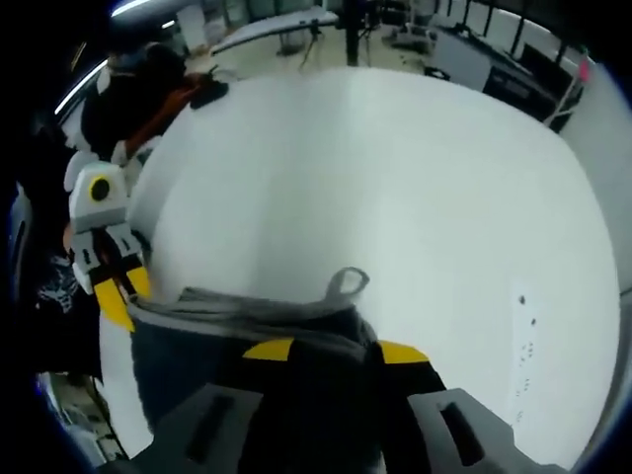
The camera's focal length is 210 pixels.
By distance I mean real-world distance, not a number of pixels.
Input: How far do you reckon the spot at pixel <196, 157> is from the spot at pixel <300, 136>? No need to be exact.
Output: Estimated: 16 cm.
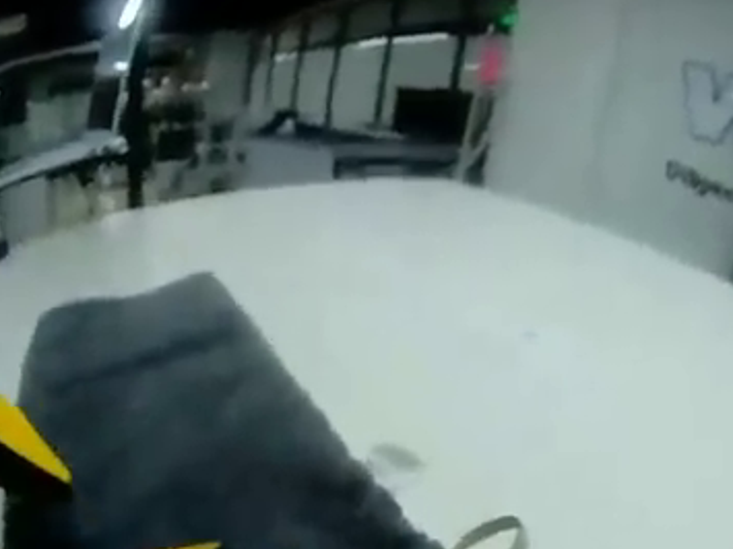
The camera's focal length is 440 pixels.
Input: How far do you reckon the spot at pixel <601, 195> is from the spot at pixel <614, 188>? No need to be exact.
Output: Estimated: 9 cm.
